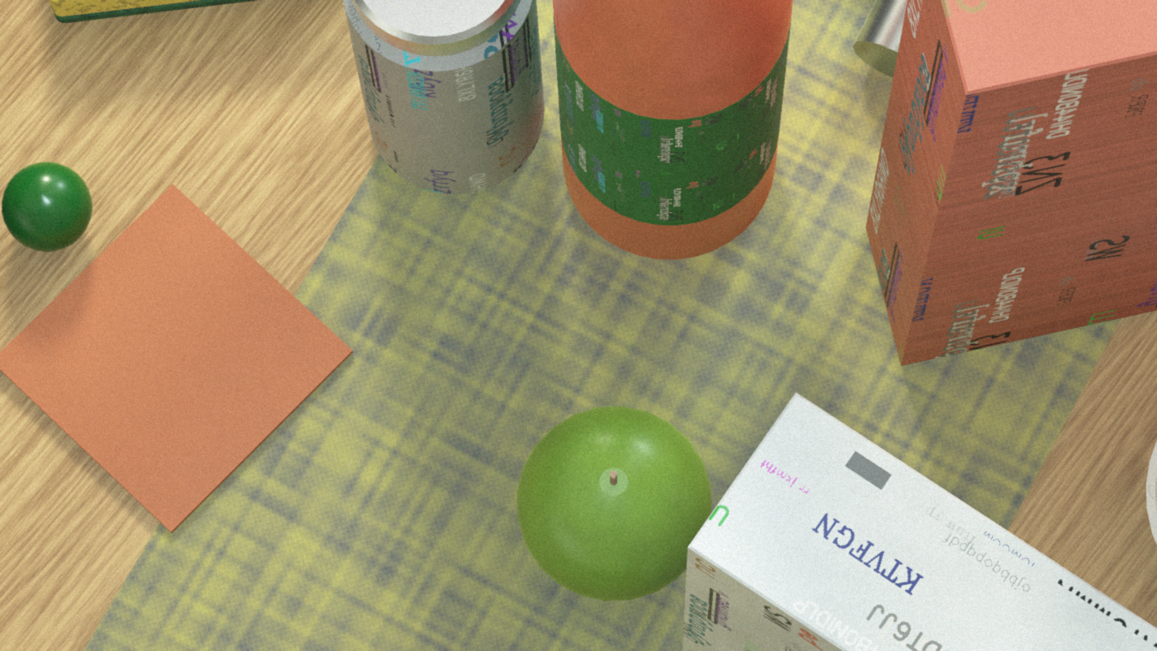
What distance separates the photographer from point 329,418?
4.403 ft

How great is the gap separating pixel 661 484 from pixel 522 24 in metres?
0.160

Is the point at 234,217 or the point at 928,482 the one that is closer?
the point at 928,482

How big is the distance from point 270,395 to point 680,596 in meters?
0.160

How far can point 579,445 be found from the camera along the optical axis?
127.9 cm

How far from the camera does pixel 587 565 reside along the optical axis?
4.185ft

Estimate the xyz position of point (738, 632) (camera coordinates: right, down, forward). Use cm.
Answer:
(5.0, 9.5, 118.8)

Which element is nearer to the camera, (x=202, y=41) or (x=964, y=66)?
(x=964, y=66)

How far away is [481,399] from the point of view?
1343mm

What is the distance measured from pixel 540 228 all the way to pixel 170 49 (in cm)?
15.0

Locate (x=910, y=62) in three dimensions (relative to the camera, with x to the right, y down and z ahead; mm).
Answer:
(101, -80, 1165)

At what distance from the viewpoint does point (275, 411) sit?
1341mm

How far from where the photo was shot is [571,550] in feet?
4.183

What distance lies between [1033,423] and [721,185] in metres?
0.146

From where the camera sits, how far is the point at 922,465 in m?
1.334

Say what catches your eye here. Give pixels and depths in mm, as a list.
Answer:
- tile (172, 358): 1347 mm

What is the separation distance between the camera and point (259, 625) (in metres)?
1.322

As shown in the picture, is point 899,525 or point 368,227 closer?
point 899,525
